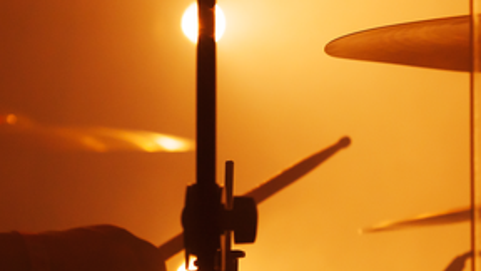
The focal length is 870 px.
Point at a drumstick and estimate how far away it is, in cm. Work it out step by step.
Location: (268, 188)
Opposite edges: (159, 253), (349, 139)
Apparent size = √((349 − 159)² + (253 − 139)²) = 222 px
Actual size ≈ 23.8 cm
Distance from the camera = focal length × actual size ÷ apparent size = 870 × 23.8 ÷ 222 = 93.3 cm
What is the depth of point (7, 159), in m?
0.878
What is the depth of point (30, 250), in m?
0.865
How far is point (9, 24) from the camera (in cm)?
87.9
